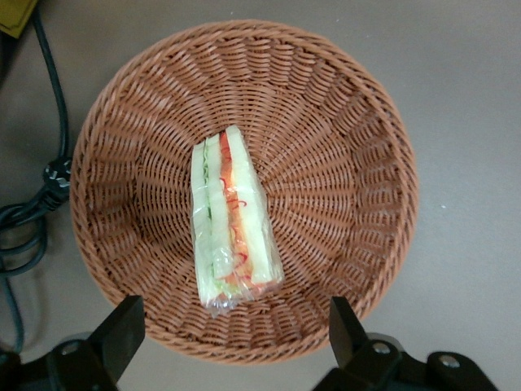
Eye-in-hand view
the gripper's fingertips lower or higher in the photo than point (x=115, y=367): Higher
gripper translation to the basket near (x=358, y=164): Right by 4.1 inches, up by 2.5 inches, forward by 5.8 inches
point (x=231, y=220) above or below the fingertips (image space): Above
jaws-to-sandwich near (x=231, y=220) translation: Left by 0.4 inches, up by 1.1 inches, forward by 2.5 inches
